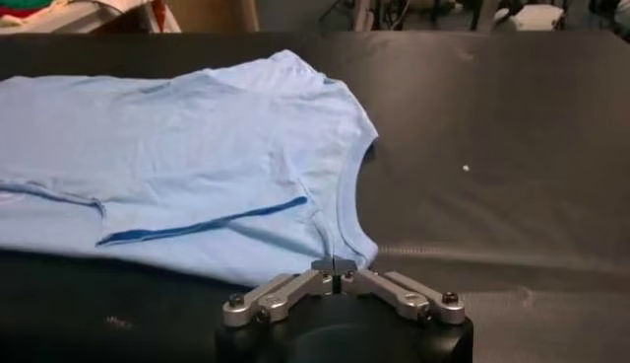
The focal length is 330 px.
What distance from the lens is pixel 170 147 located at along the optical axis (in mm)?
358

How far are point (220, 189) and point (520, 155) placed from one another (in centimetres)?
30.0

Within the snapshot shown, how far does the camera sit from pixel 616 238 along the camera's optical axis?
0.25m

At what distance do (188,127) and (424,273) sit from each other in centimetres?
30.5

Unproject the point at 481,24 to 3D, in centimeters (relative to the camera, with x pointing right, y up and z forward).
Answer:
(76.8, 75.6, 149.9)

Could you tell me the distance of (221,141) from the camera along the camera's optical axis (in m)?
0.36

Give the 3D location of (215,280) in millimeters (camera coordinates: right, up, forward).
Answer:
(-79, -73, 251)

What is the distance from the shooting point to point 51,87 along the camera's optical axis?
475 mm

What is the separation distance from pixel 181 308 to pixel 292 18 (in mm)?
3532

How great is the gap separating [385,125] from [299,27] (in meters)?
3.06

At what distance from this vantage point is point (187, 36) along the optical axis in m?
0.63

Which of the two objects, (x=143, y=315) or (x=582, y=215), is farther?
(x=582, y=215)

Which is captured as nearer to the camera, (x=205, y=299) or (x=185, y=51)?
(x=205, y=299)

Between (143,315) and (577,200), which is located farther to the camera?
(577,200)

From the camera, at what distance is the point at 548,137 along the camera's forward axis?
13.63 inches

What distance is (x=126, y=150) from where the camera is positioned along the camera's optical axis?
361 millimetres

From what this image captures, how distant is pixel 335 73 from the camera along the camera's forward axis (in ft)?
1.57

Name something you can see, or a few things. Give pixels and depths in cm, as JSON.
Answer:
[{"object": "neckline", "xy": [349, 188], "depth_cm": 29.7}]
